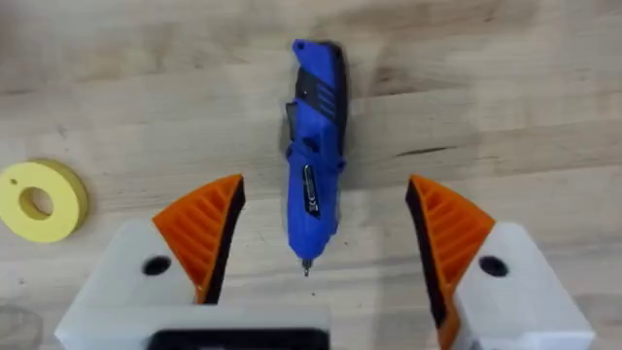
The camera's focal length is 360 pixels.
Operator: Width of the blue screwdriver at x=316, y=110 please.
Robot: 5.1 centimeters
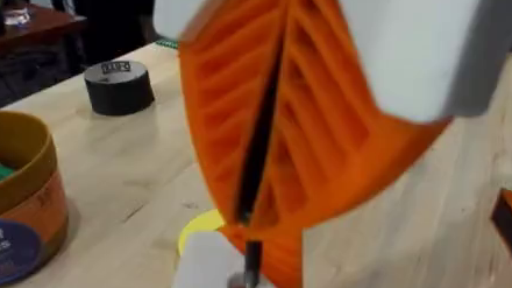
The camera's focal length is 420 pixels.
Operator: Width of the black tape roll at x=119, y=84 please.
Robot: 8.3 centimeters
